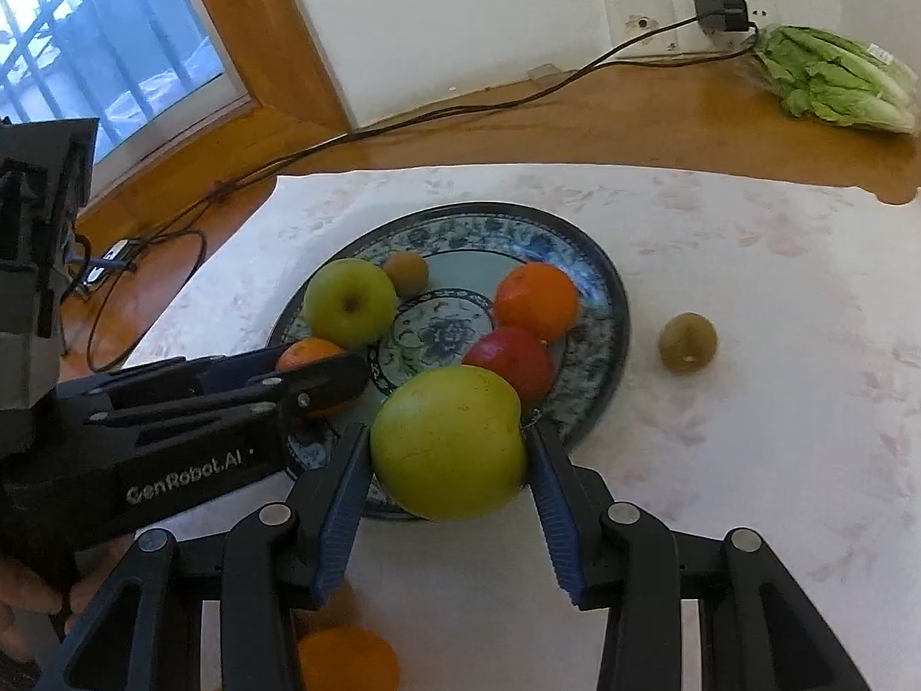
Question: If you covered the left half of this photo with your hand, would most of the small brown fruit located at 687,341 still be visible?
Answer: yes

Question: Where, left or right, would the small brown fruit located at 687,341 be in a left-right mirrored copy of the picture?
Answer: left

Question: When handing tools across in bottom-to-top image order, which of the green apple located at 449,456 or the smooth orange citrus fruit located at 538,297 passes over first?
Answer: the green apple

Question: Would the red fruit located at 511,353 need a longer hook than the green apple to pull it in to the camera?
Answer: yes

